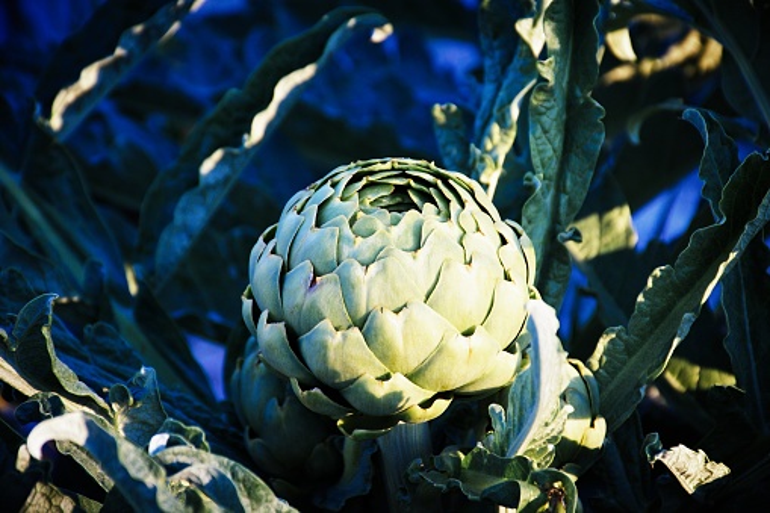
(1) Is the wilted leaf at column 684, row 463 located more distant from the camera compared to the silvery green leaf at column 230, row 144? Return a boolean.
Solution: false
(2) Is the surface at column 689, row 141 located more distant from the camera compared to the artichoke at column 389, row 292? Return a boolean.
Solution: true
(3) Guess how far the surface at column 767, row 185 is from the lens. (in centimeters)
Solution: 60.0 cm
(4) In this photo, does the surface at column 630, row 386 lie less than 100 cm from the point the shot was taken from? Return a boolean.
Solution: true
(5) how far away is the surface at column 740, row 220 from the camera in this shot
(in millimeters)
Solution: 604 mm
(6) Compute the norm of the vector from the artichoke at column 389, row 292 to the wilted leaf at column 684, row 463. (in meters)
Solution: 0.132 m
